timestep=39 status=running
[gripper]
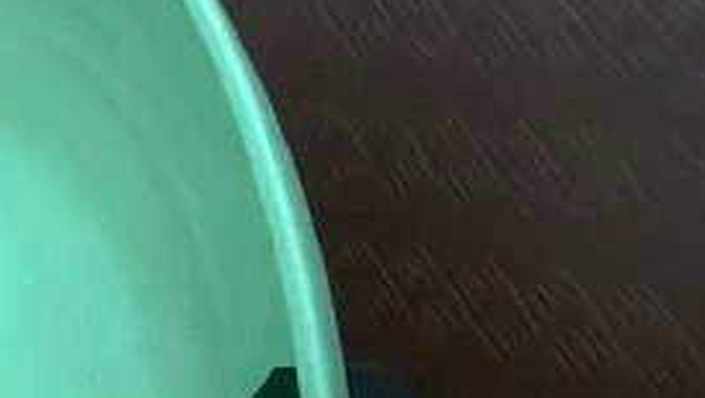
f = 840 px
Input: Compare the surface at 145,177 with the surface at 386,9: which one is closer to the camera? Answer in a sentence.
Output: The nearer one is the surface at 145,177.
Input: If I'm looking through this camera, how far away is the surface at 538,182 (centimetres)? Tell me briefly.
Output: Looks like 15.0 centimetres.
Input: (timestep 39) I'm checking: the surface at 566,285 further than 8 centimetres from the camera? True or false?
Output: True
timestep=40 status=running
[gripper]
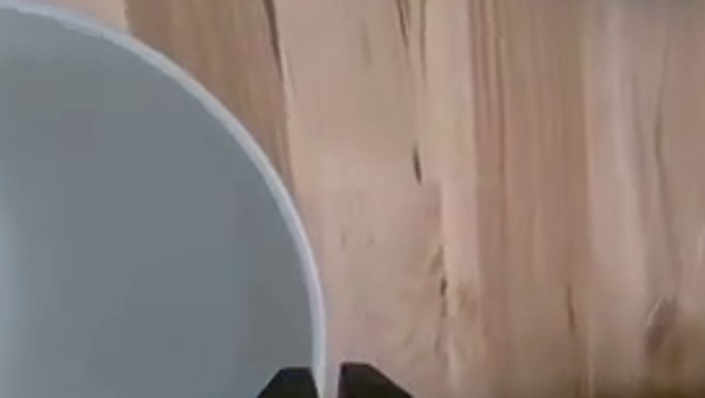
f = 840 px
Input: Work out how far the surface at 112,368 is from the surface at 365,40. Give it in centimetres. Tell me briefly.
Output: Best guess: 13.4 centimetres.
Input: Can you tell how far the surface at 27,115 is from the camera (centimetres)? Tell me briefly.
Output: Somewhere near 23.9 centimetres.
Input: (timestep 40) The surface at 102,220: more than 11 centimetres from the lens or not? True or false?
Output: True
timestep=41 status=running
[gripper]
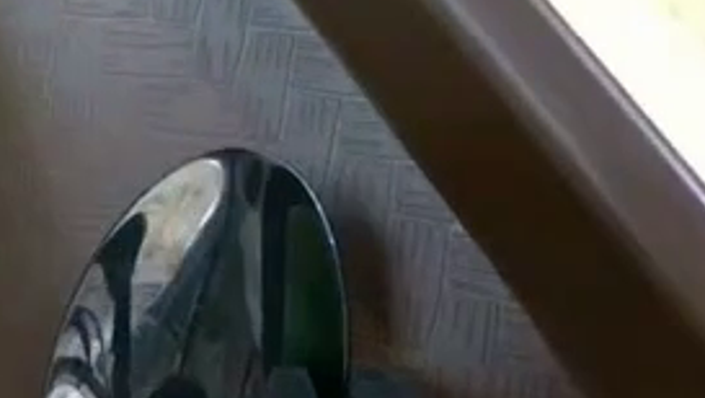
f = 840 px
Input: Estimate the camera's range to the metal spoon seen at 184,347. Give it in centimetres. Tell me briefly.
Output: About 11.3 centimetres from the camera.
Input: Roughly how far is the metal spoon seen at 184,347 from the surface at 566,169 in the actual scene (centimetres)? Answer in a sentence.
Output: That's roughly 5.5 centimetres.
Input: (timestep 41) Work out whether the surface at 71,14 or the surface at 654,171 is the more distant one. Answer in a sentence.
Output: The surface at 71,14 is further.
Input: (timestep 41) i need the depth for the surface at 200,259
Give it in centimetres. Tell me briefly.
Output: Roughly 11.4 centimetres.
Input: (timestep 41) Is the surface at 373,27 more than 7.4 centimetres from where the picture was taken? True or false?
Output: True
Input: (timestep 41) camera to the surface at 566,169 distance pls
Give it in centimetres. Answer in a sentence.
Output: It's roughly 9.1 centimetres from the lens.
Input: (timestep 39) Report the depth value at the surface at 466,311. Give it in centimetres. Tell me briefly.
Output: 15.0 centimetres.
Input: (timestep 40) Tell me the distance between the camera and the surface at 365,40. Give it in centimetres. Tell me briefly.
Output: Around 26.2 centimetres.
